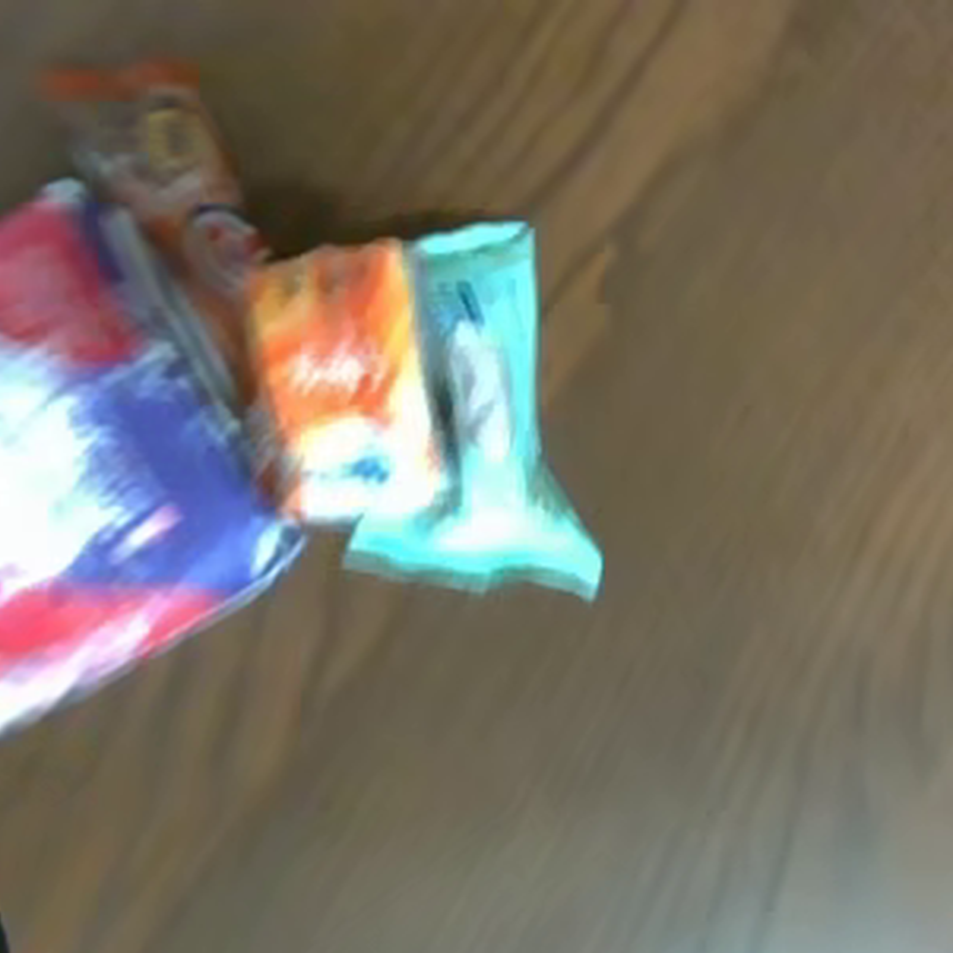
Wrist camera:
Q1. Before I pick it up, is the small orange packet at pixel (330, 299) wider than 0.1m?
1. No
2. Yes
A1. 1

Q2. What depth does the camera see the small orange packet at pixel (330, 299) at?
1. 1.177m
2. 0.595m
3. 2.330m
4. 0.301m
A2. 4

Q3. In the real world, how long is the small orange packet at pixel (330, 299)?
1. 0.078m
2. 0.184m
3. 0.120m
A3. 1

